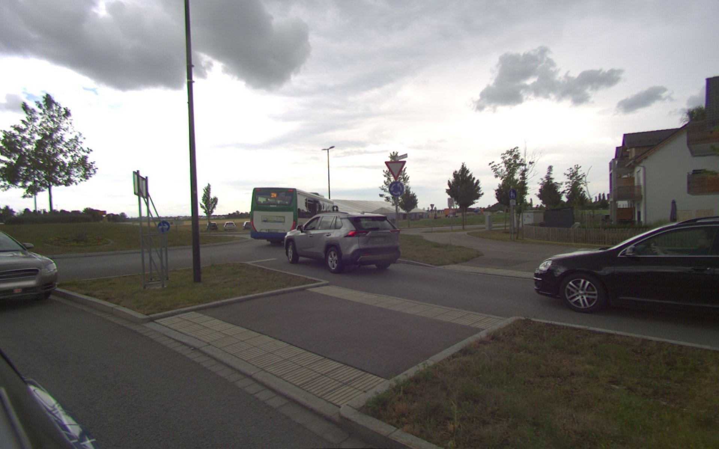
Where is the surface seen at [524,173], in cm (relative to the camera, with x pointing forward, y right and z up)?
(2359, 1075, 305)

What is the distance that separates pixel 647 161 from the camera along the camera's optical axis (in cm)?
3202

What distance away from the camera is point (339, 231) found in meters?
9.90

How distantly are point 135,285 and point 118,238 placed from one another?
13952mm

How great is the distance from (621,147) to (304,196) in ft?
123

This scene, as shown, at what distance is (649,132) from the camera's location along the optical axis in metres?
37.0

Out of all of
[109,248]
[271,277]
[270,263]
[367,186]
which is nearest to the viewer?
[271,277]

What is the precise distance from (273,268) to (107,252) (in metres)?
9.03

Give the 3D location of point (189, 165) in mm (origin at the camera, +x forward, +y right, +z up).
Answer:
(8407, -3703, 1260)

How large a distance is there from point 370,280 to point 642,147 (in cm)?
3965

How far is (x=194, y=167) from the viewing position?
854 cm

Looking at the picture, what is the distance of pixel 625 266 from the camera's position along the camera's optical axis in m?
5.28

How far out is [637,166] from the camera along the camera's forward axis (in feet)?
113

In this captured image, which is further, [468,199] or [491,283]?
[468,199]

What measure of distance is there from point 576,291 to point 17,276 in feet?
31.2

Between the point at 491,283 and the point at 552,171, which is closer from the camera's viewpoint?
the point at 491,283

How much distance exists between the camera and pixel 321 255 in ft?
34.9

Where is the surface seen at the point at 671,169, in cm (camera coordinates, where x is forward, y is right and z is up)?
(3123, 2653, 436)

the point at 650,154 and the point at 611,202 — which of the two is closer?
the point at 650,154

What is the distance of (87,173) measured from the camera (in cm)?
2316

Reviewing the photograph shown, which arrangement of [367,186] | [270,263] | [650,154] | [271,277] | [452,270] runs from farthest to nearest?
[650,154] > [367,186] > [270,263] > [452,270] > [271,277]

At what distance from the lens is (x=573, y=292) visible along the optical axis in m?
6.03

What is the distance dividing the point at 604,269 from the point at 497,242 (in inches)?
609
